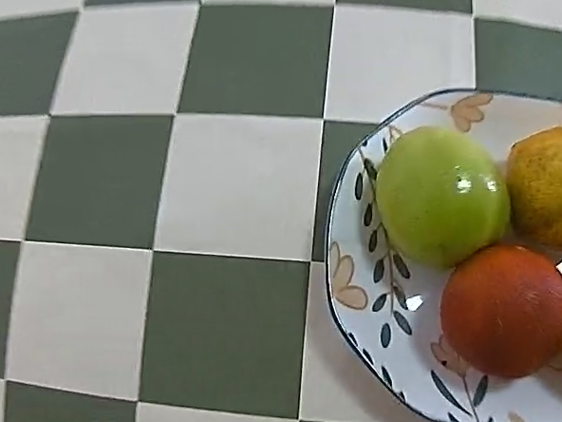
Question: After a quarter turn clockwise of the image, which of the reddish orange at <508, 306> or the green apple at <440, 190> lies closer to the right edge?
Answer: the green apple

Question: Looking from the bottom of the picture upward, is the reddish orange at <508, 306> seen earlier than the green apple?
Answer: yes

